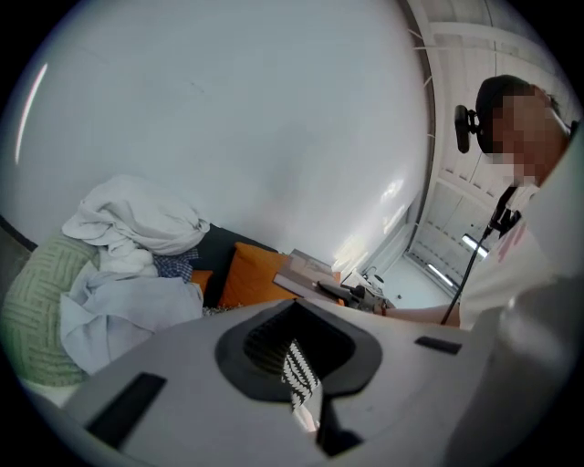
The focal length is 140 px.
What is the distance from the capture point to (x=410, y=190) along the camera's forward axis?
4.735 ft

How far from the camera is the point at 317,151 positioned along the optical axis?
0.55m

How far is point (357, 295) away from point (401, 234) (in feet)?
12.51

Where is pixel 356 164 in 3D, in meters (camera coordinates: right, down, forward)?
(0.372, -0.396, 0.711)

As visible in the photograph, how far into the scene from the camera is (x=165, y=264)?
0.31m

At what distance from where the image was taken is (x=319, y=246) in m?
0.98

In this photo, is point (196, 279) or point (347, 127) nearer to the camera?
point (196, 279)

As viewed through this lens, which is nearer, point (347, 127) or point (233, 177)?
point (233, 177)

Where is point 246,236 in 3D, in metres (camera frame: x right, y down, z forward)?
(-0.207, 0.019, 0.610)

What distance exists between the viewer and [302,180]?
59.5 cm

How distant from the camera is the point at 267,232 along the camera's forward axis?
2.165ft

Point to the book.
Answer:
[305,272]

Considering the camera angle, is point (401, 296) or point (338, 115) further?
point (401, 296)

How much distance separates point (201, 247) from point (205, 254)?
1.21 inches

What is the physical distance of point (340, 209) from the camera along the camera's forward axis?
2.839 feet

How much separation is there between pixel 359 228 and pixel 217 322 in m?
1.29

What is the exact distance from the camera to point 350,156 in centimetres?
65.5

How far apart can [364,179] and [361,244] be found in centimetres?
84.2
